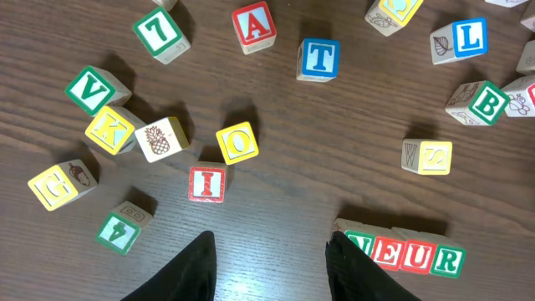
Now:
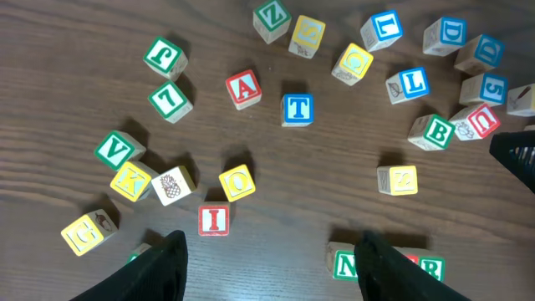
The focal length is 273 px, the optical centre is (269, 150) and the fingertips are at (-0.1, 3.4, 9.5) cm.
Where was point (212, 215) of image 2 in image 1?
[205, 179]
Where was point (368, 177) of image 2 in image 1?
[391, 150]
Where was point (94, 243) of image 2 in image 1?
[67, 198]
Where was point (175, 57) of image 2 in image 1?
out of view
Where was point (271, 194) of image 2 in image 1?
[276, 159]
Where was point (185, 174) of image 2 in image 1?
[177, 127]
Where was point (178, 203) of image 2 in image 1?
[167, 160]
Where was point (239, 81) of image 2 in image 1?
[249, 16]
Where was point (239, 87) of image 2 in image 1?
[249, 23]
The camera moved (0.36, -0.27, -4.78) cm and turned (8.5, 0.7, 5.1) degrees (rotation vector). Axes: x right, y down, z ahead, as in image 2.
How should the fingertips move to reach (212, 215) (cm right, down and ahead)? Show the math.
In image 1: (205, 179)
Lens distortion: small, but the parallax is too slight for a reliable depth
Depth by eye ≈ 27.0 cm
Right of the camera = (x − centre x) × depth / focal length = (212 − 269) × 27.0 / 273 = -5.6 cm
Down from the camera = (y − centre y) × depth / focal length = (215 − 150) × 27.0 / 273 = 6.4 cm
Offset = (right, down, depth) − fingertips = (-5.6, 6.4, 27.0) − (-0.1, 3.4, 9.5) = (-5.5, 3.0, 17.5) cm
Would the fingertips close on that exact spot? no
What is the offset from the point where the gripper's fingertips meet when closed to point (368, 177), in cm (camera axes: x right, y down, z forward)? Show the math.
In image 1: (391, 150)
Lens distortion: small
Without the rotation = (391, 150) rotated by (-8.5, -0.7, -5.1) degrees = (389, 180)
Disparity in x = 389 − 368 = 21 px
Pixels from centre = 389 − 269 = 120 px
Depth = (focal length × move right − pixels from centre × move ahead) / disparity = (273 × 0.36 − 120 × (-4.78)) / 21 = (98.28 − (-573.6)) / 21 = 671.88 / 21 = 32.0 cm
Right of the camera = (x − centre x) × depth / focal length = (368 − 269) × 32.0 / 273 = 11.6 cm
Down from the camera = (y − centre y) × depth / focal length = (177 − 150) × 32.0 / 273 = 3.2 cm
Offset = (right, down, depth) − fingertips = (11.6, 3.2, 32.0) − (-0.1, 3.4, 9.5) = (11.7, -0.2, 22.5) cm
Would the fingertips close on that exact spot? no
